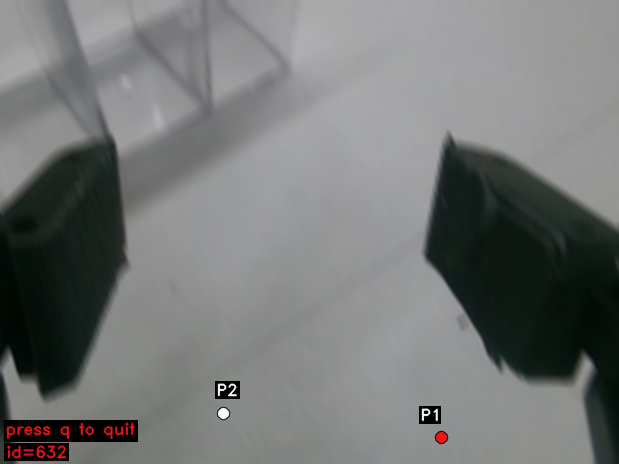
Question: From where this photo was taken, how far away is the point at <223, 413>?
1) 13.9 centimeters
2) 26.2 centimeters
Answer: 1

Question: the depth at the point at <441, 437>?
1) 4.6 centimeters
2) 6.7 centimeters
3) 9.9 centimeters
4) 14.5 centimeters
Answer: 4

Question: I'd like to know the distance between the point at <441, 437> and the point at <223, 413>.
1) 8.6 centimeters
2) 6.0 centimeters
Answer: 2

